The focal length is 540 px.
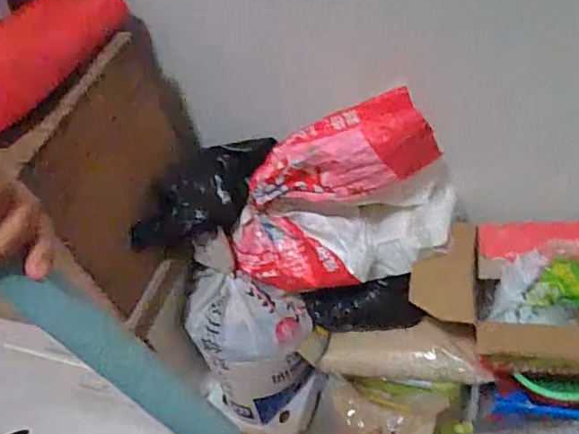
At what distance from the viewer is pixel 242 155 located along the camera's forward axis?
1.081m

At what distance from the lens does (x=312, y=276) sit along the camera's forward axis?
3.436ft

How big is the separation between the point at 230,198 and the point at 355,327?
1.249 feet

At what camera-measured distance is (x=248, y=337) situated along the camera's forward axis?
3.654ft

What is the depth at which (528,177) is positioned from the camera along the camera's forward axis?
1.141 m

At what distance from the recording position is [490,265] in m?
1.001

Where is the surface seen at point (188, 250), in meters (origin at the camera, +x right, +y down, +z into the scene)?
(-0.191, 0.066, 1.052)

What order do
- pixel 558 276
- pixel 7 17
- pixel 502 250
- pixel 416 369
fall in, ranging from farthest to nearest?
pixel 416 369 → pixel 502 250 → pixel 558 276 → pixel 7 17

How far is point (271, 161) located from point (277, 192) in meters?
0.055

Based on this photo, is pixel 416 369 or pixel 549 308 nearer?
pixel 549 308

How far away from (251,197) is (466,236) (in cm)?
41.4

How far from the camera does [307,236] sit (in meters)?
1.029

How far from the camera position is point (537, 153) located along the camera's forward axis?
1.124 m

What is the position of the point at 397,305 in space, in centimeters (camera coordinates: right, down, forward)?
(22.1, 18.2, 109.5)

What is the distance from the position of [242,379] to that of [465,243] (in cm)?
56.4

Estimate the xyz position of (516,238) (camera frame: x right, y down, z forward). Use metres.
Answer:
(0.424, 0.041, 0.985)

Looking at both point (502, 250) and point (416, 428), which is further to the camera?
point (416, 428)

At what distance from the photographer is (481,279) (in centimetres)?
101.3

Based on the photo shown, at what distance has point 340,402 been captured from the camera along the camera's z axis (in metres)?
1.188

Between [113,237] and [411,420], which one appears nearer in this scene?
[113,237]

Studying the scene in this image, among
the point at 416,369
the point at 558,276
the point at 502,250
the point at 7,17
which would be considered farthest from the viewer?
the point at 416,369

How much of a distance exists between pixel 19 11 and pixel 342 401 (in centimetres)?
92.6

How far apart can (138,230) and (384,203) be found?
1.500ft
